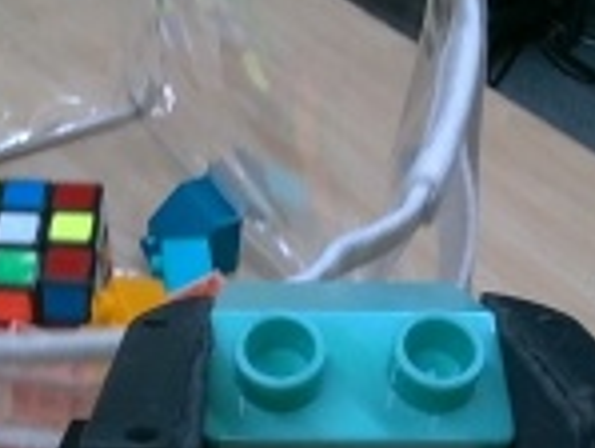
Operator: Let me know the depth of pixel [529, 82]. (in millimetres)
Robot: about 1876mm
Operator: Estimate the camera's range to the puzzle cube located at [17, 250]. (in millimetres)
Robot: about 297mm
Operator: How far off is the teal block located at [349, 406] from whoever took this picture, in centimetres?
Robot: about 8.8cm
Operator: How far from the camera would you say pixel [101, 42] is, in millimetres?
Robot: about 509mm
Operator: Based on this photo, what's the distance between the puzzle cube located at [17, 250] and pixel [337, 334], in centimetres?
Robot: about 22.8cm
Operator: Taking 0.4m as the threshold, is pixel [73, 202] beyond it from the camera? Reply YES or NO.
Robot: NO
